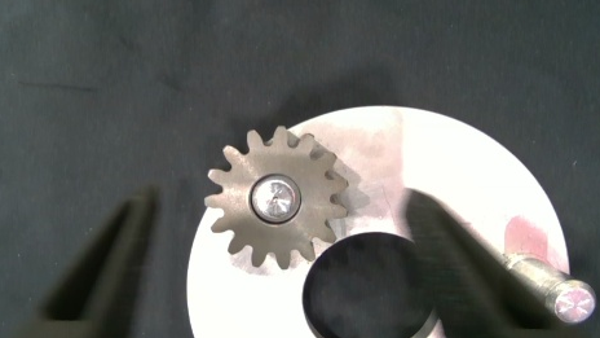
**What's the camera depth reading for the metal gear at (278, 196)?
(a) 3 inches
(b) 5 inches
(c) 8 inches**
b

